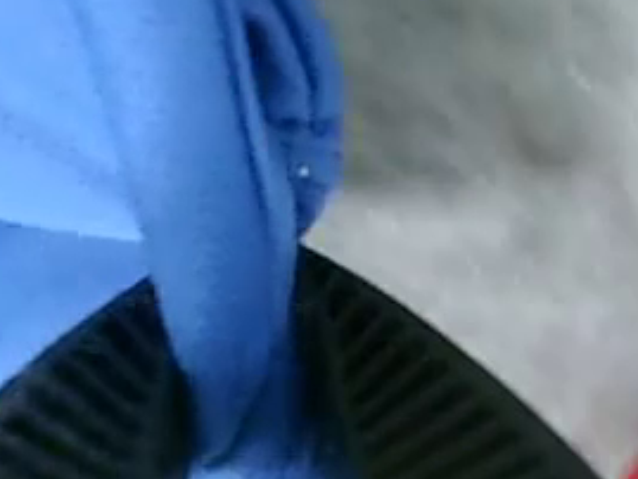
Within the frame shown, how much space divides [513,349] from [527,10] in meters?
0.08

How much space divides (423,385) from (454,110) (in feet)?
0.23

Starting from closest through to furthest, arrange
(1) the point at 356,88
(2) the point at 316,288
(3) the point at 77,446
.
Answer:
(3) the point at 77,446
(2) the point at 316,288
(1) the point at 356,88

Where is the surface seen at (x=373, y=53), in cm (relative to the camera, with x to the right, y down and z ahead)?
(0.8, -2.8, 16.0)

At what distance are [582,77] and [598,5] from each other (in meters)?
0.01

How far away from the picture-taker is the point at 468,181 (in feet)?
0.59

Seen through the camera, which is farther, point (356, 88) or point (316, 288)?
point (356, 88)

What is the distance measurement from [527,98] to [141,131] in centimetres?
7.7

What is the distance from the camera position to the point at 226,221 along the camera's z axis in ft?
0.37

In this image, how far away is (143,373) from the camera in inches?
4.39

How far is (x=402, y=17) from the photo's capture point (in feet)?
0.51

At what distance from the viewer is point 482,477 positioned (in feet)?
0.31

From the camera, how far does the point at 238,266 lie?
0.11 m

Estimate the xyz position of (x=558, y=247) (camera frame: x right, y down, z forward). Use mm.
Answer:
(42, 1, 190)

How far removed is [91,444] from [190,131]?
31 millimetres

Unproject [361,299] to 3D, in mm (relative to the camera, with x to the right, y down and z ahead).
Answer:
(5, 7, 123)

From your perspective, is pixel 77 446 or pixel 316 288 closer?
pixel 77 446

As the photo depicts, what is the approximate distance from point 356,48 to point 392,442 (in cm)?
7.5

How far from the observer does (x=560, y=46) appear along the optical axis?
6.12 inches

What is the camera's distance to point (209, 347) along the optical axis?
0.12 metres

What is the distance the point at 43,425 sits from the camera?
0.335ft

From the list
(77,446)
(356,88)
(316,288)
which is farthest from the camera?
(356,88)
